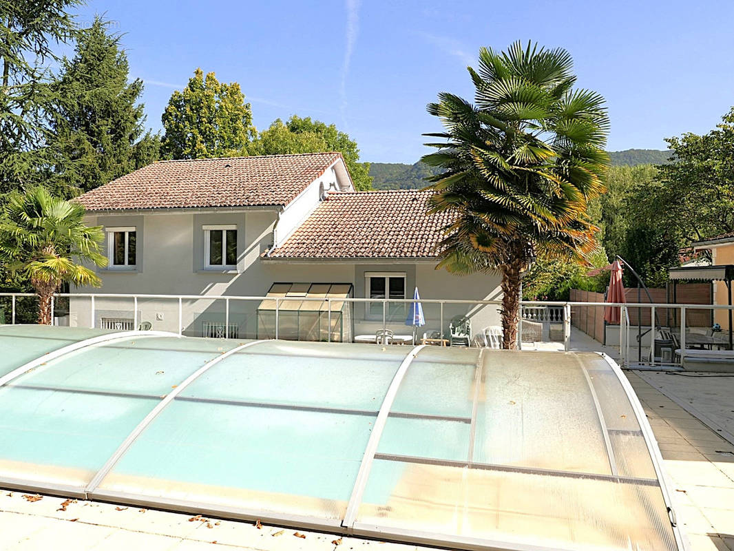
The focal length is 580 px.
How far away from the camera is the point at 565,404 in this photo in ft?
17.3

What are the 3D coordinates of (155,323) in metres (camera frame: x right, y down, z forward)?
(-5.37, 1.22, 14.66)

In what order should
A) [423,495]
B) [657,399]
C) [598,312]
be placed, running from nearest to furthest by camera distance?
[423,495] → [657,399] → [598,312]

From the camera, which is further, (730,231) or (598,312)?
(730,231)

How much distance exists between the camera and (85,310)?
1570cm

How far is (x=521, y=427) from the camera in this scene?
4965 millimetres

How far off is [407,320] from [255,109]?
34.3m

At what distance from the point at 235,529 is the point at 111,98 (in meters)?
32.2

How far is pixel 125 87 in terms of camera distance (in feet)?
113

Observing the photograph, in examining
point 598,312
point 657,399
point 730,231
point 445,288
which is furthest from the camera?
point 730,231

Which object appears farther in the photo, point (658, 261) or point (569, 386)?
point (658, 261)

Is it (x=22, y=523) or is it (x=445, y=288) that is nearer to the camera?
(x=22, y=523)

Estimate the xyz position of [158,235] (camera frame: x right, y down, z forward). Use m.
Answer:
(-6.82, -1.31, 18.78)

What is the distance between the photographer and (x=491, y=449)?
4.74m

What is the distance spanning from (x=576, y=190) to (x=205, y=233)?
39.9ft

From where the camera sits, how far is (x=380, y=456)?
4727 mm

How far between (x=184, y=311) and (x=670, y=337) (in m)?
11.3

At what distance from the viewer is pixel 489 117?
11.0 metres

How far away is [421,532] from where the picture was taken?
418 cm

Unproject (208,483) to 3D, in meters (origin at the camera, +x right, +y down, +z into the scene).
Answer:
(-1.31, 1.72, 4.76)

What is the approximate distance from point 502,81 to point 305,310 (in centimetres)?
649

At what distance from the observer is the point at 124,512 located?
4.67 m

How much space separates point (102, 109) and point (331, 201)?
18905mm
